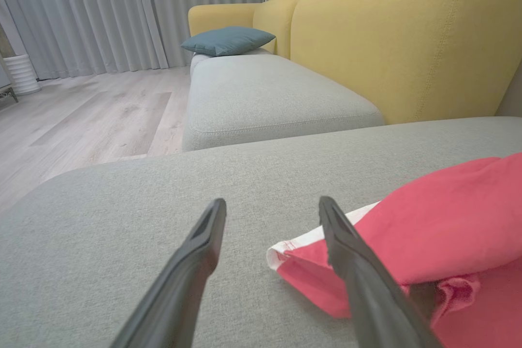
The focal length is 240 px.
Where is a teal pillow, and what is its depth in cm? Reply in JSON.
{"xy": [231, 40], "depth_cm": 147.8}
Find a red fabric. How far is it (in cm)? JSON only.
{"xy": [476, 227], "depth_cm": 16.9}
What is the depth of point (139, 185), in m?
0.318
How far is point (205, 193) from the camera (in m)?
0.290
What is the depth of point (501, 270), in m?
0.182
